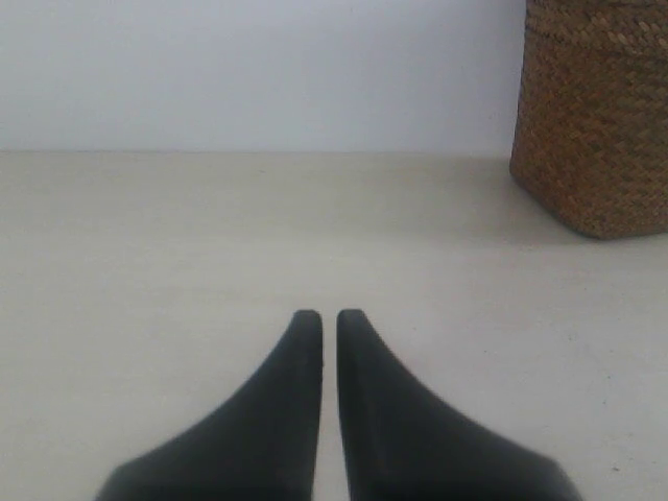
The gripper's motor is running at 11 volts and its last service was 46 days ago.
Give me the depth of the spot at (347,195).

56.2 cm

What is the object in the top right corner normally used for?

It is normally used for holding or storing things.

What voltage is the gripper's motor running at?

11 volts

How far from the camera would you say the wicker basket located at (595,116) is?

43.2 cm

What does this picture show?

A brown woven basket stands at the top right of a mostly empty pale surface, with a plain wall behind it and two dark gripper fingers at the bottom.

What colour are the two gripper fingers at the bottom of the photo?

Black or very dark grey

